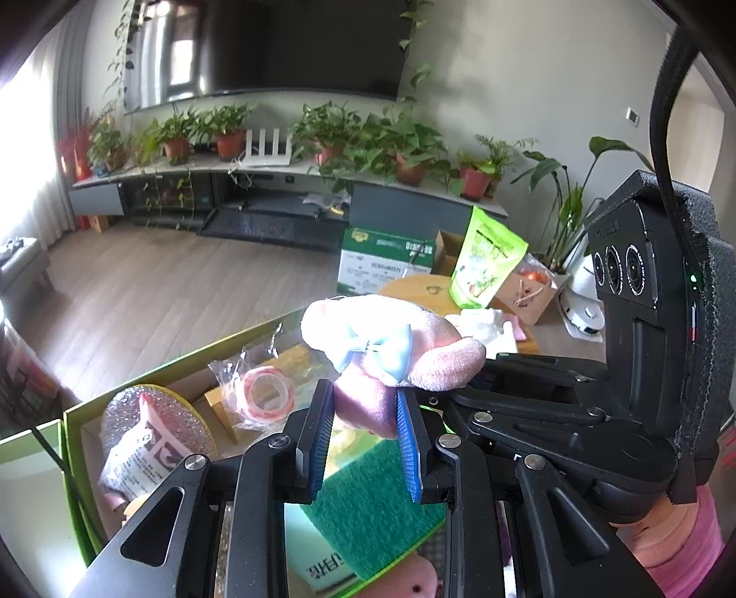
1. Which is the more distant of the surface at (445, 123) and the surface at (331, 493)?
The surface at (445, 123) is farther.
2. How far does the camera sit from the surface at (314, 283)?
Close to 120.1 cm.
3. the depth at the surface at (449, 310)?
It's roughly 56.0 cm from the lens.
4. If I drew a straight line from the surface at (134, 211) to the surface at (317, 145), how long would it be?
~122.1 cm
